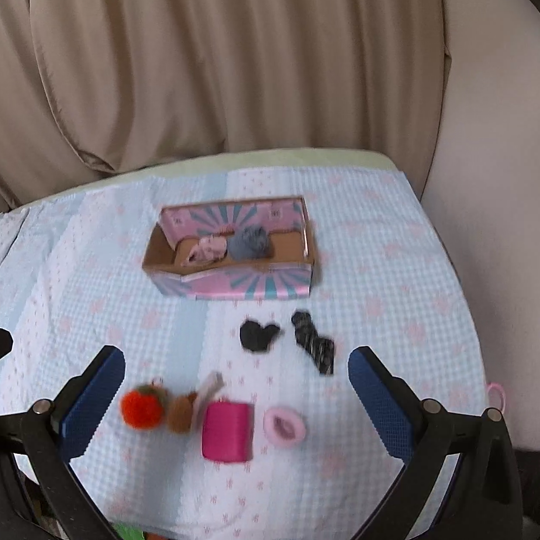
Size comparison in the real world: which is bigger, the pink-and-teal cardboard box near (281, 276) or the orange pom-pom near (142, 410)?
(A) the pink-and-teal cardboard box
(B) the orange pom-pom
A

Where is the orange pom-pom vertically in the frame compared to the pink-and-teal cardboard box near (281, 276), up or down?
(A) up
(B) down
B

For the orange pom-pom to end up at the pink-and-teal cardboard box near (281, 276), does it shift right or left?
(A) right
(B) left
A

